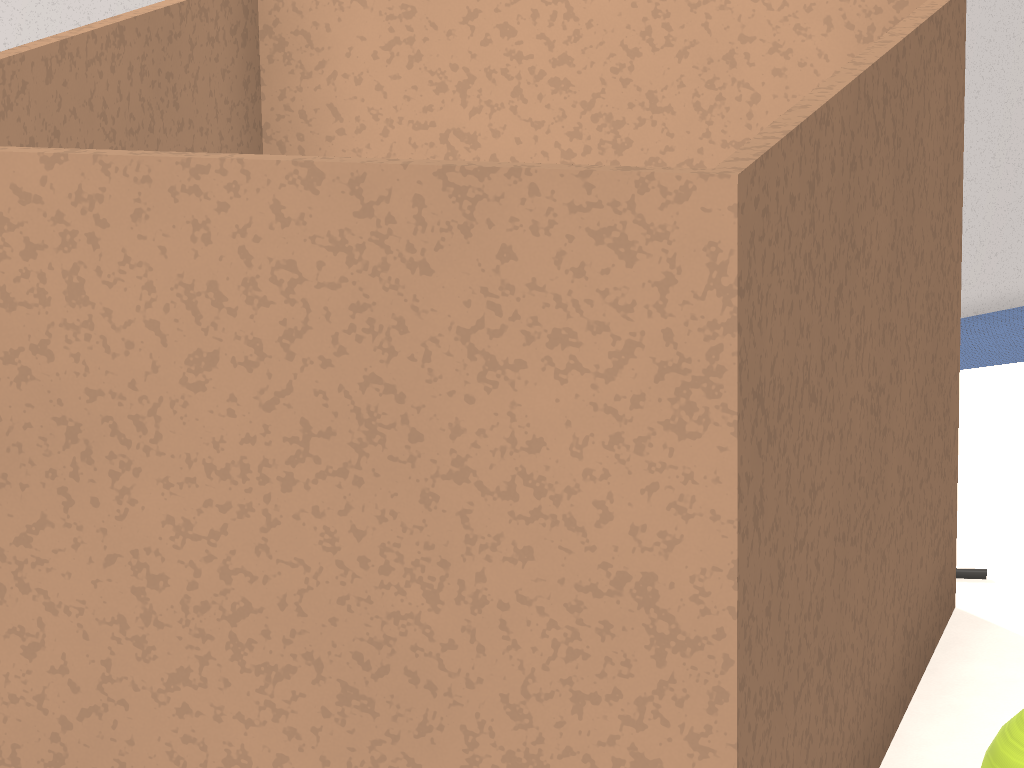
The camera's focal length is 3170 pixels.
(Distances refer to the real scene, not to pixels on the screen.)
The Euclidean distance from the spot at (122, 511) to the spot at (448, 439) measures 9 centimeters.
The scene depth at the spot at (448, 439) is 75 centimeters.
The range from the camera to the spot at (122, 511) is 78 centimeters.
